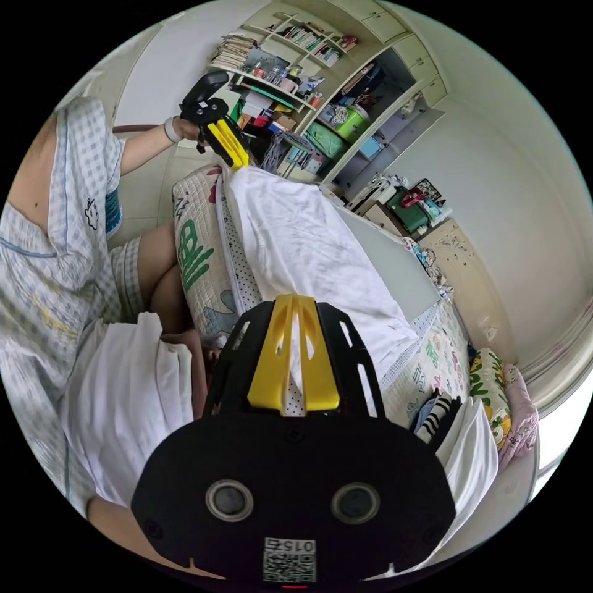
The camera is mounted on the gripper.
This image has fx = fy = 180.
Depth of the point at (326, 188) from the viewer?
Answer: Approximately 243.4 cm.
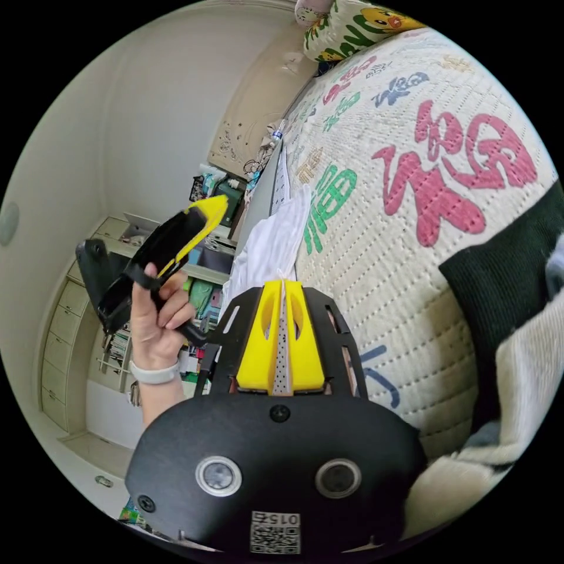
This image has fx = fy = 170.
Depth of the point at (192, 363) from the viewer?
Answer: Approximately 261.6 cm.
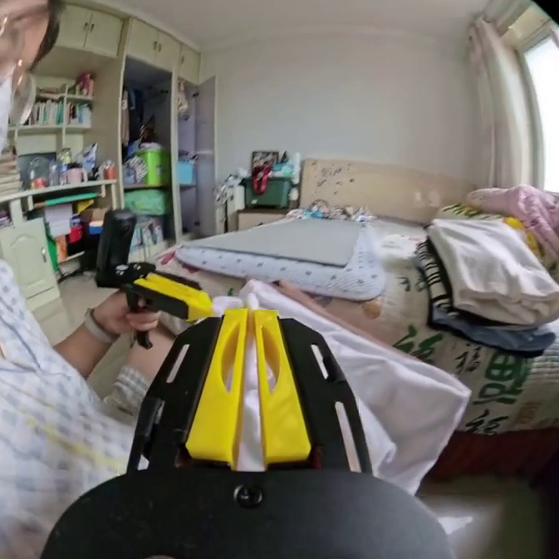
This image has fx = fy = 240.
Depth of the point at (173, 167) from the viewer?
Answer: Approximately 310.7 cm.
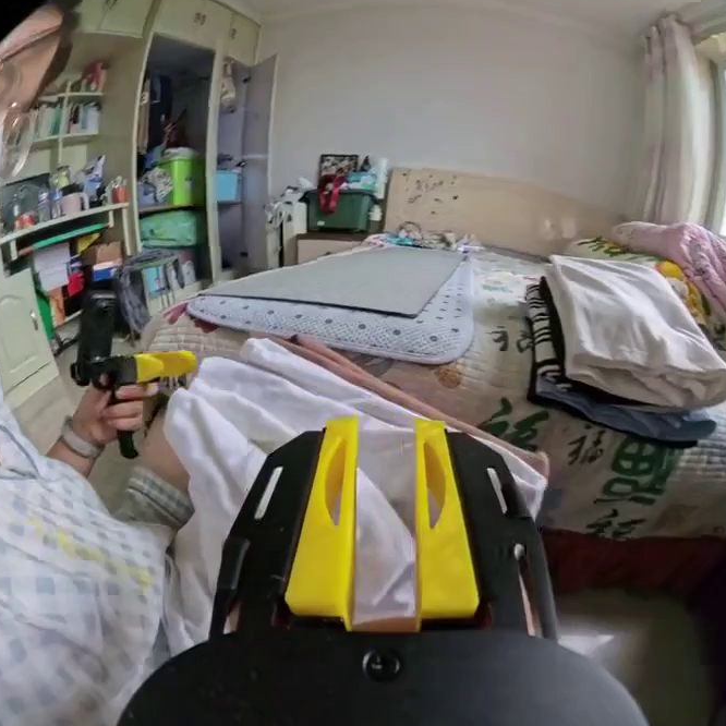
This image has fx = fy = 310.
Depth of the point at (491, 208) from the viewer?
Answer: Approximately 302.4 cm.
